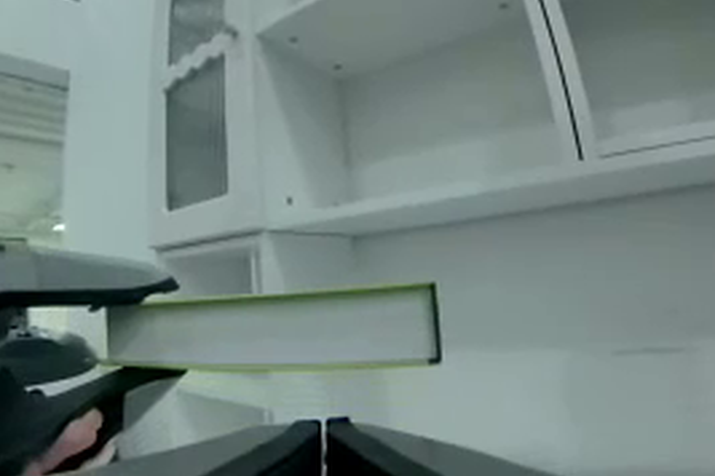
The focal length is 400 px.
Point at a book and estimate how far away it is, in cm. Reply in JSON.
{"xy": [277, 327], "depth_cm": 15.0}
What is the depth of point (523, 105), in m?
0.588
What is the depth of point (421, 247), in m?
0.682
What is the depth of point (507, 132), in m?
0.602
